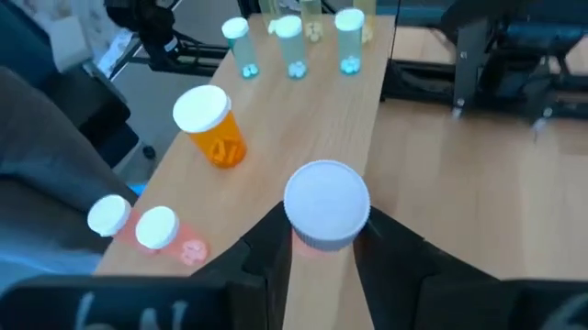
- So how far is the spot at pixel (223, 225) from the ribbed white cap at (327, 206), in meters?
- 0.178 meters
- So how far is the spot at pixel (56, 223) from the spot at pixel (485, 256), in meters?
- 0.714 meters
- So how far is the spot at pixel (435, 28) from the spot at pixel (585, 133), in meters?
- 0.297 meters
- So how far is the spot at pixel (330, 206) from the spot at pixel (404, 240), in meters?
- 0.022 meters
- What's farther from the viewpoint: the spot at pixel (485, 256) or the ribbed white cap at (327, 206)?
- the spot at pixel (485, 256)
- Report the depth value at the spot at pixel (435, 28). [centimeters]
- 56.0 centimeters
